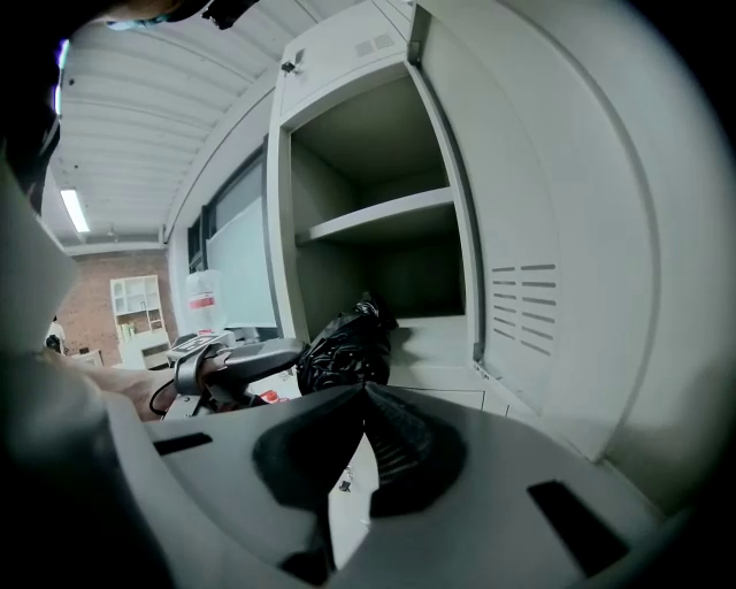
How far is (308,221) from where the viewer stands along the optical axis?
0.307 meters

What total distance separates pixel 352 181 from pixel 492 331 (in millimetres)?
560

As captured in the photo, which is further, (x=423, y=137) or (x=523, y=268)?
(x=423, y=137)

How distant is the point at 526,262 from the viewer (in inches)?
3.68

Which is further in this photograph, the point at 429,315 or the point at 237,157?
the point at 237,157

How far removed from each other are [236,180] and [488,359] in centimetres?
269.1

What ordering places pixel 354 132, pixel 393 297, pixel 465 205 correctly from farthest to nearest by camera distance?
pixel 393 297 > pixel 354 132 > pixel 465 205

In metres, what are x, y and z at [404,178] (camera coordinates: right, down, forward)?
(0.121, -0.390, 0.518)

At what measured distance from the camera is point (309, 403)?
7.5cm

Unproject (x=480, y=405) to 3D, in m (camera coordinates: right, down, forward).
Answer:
(0.126, 0.126, 0.157)

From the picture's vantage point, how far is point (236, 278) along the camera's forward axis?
165.3 centimetres

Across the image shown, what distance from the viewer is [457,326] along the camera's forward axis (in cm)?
30.1

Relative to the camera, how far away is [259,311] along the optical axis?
1.489 metres

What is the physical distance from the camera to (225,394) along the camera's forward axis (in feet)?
0.403

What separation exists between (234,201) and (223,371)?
2404mm

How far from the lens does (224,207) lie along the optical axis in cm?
174.8

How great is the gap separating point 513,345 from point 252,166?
7.851ft
